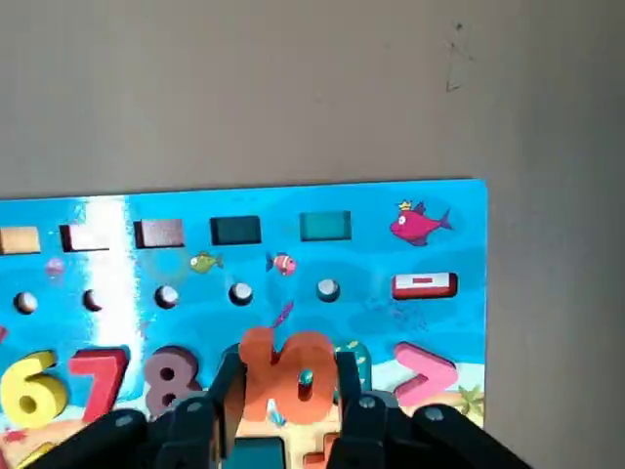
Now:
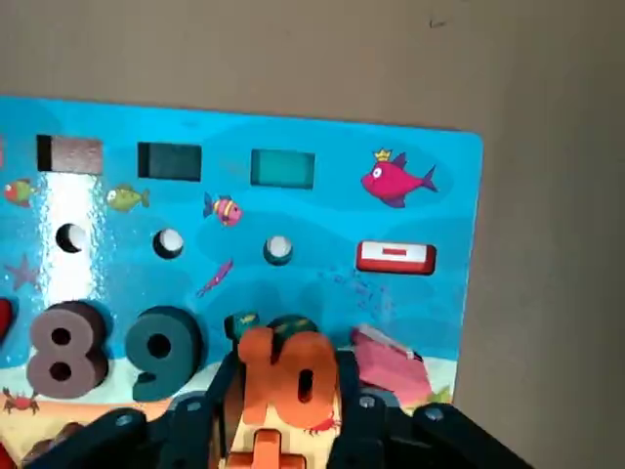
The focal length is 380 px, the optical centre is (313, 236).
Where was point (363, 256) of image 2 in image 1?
[397, 287]
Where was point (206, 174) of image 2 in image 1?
[265, 237]
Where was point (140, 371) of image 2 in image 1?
hidden
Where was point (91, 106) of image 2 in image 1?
[171, 195]
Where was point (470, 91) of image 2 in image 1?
[472, 144]
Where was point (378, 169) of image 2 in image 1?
[402, 217]
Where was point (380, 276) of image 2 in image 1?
[412, 302]
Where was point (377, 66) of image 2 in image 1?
[393, 134]
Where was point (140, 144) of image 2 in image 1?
[211, 219]
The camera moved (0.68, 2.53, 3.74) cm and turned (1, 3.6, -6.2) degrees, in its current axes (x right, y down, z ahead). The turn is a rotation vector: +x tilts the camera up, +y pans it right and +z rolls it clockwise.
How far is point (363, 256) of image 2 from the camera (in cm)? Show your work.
In image 1: (397, 287)
Lens distortion: small
With the camera's turn undone = (397, 287) rotated by (-1, -3.6, 6.2) degrees = (366, 301)
Shift in y = 301 - 256 = 45 px
Pixels from centre = 301 - 236 = 65 px
Depth = (focal length * move down - pixels from centre * move ahead) / shift = (380 * 2.53 - 65 * 3.74) / 45 = (961.4 - 243.1) / 45 = 718.3 / 45 = 16.0 cm
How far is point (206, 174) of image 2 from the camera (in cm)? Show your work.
In image 1: (265, 237)
Lens distortion: small
With the camera's turn undone = (265, 237) rotated by (-1, -3.6, 6.2) degrees = (240, 237)
Shift in y = 237 - 174 = 63 px
Pixels from centre = 237 - 236 = 1 px
Depth = (focal length * move down - pixels from centre * move ahead) / shift = (380 * 2.53 - 1 * 3.74) / 63 = (961.4 - 3.74) / 63 = 957.66 / 63 = 15.2 cm
